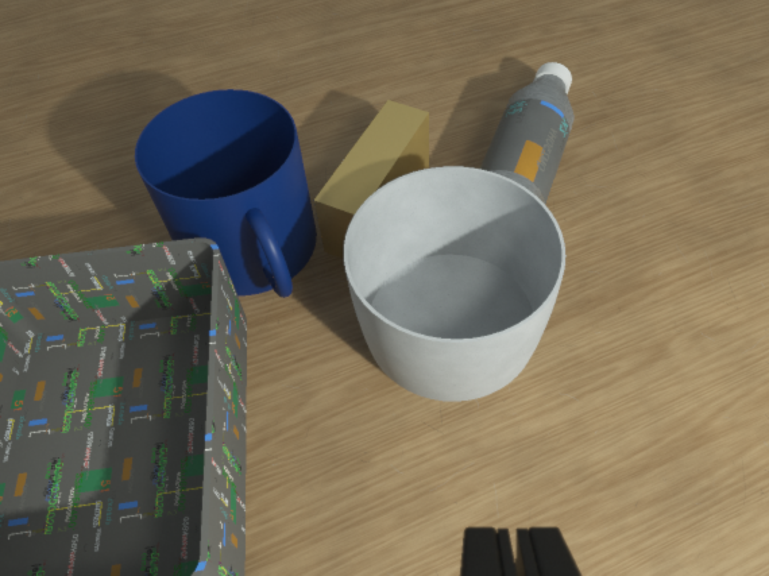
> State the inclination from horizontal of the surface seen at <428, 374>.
about 86°
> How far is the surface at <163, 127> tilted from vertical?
about 0°
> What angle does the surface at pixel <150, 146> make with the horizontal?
about 90°
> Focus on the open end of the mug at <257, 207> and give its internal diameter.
about 9.7 centimetres
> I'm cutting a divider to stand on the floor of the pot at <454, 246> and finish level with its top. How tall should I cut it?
about 8.2 centimetres
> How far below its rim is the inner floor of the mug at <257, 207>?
about 9.7 centimetres
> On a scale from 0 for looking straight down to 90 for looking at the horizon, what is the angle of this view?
about 35°
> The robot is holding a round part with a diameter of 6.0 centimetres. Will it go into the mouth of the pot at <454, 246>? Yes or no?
yes
